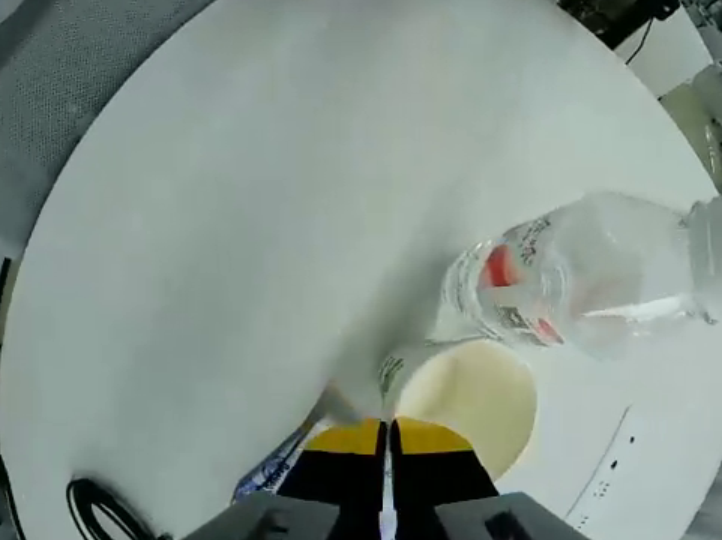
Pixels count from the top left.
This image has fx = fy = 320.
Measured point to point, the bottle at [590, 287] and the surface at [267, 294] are 17 centimeters apart.
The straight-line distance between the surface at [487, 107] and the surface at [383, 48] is 10 centimeters.
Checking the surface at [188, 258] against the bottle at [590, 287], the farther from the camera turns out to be the surface at [188, 258].
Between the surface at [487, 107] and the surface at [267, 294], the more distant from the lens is the surface at [487, 107].
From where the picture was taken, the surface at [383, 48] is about 22 centimeters away.
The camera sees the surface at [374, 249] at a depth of 20 centimeters.
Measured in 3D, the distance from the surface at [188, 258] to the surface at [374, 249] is 12 centimeters.
